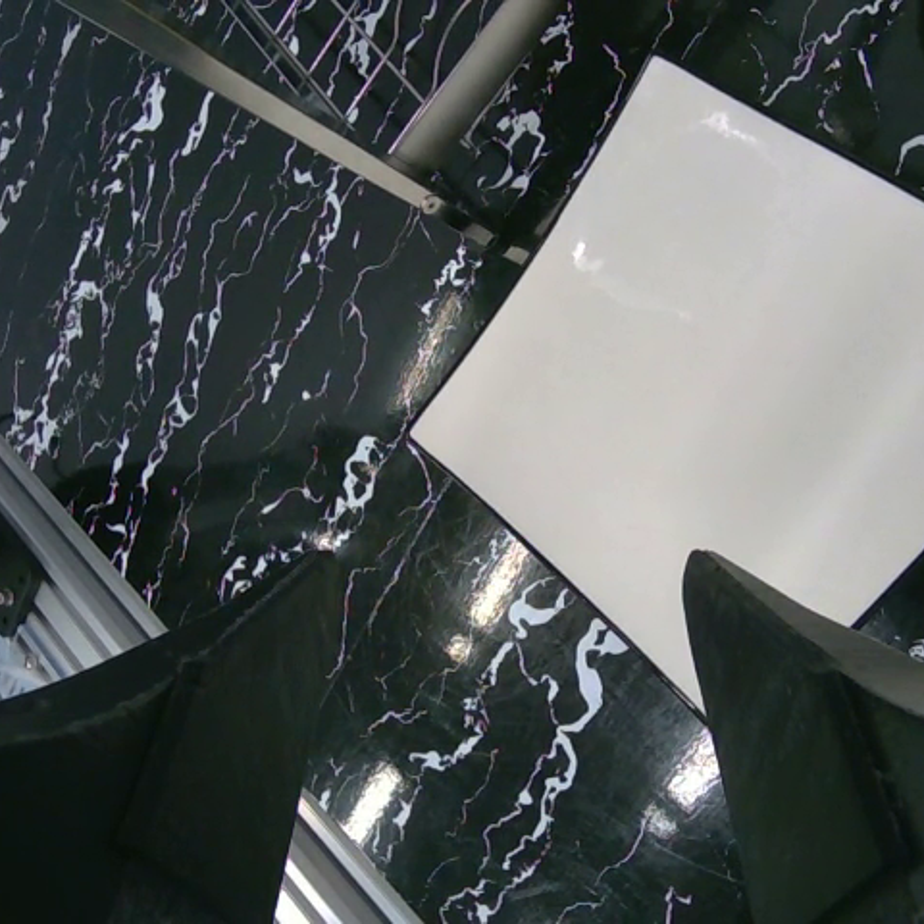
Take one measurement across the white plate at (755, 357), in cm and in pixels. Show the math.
Real size ≈ 20.6 cm
Edge pixels: (611, 618), (890, 186)
Size in the image = sqrt((890 - 611)^2 + (618 - 186)^2) = 514 px
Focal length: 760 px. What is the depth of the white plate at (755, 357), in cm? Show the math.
Depth = focal length * real size / size in the image = 760 * 20.6 / 514 = 30.5 cm
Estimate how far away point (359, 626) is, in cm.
42.9
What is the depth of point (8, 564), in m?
0.59
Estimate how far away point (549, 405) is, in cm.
34.9
